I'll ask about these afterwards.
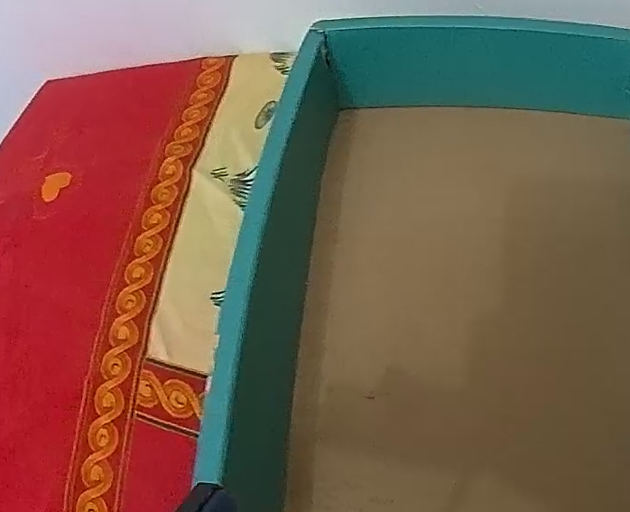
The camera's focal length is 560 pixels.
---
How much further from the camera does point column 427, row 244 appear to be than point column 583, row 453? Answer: ~2.5 in
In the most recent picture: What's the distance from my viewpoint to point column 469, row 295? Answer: ~9.1 in
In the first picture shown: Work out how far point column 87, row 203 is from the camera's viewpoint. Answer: ~12.6 in
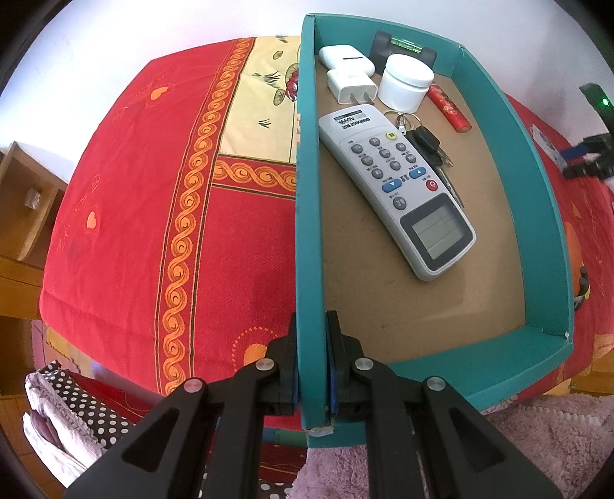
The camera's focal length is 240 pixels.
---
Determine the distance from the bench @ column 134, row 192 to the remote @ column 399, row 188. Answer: ~8.7 in
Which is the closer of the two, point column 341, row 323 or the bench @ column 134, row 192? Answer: point column 341, row 323
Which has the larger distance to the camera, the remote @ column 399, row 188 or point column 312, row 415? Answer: the remote @ column 399, row 188
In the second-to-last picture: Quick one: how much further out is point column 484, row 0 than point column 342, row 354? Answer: ~2.6 in
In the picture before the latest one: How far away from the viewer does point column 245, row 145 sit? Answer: ~12.4 in
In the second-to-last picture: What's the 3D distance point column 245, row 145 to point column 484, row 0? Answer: ~6.4 in
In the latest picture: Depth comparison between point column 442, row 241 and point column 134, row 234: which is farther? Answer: point column 134, row 234
